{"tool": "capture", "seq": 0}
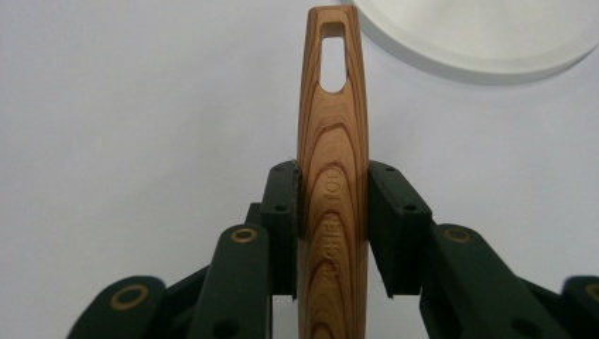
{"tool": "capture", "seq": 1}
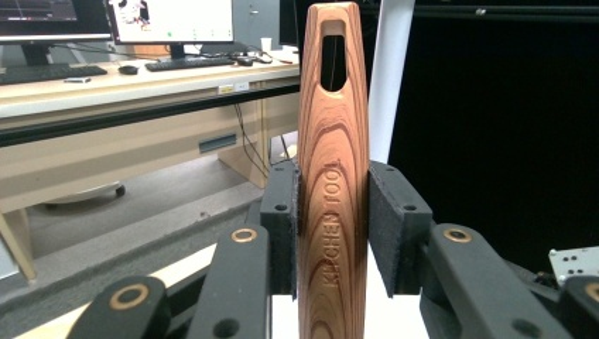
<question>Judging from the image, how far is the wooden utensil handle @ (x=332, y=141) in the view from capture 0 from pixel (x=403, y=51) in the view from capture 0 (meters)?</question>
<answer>Around 0.136 metres.</answer>
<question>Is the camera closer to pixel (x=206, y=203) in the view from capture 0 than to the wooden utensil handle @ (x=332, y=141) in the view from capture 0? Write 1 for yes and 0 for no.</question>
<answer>0</answer>
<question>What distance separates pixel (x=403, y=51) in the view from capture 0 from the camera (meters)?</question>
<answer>Around 0.197 metres.</answer>
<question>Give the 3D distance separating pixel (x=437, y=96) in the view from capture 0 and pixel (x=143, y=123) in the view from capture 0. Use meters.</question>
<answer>Around 0.183 metres.</answer>
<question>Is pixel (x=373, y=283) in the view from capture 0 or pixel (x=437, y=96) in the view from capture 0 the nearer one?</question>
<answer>Pixel (x=373, y=283) in the view from capture 0.</answer>
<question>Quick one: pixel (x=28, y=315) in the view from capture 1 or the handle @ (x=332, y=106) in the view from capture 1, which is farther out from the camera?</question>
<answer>Pixel (x=28, y=315) in the view from capture 1.</answer>
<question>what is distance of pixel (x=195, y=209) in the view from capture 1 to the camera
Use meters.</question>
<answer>Around 1.726 metres.</answer>
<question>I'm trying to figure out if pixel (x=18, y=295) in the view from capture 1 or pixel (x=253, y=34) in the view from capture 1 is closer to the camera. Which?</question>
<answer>Pixel (x=18, y=295) in the view from capture 1.</answer>
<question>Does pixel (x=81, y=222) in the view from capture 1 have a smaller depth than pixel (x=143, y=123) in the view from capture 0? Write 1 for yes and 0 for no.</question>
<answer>0</answer>
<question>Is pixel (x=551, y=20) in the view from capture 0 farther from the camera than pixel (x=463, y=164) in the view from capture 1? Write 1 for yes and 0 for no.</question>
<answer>0</answer>
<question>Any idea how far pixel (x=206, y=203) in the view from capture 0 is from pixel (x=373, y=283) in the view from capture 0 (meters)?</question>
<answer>Around 0.099 metres.</answer>
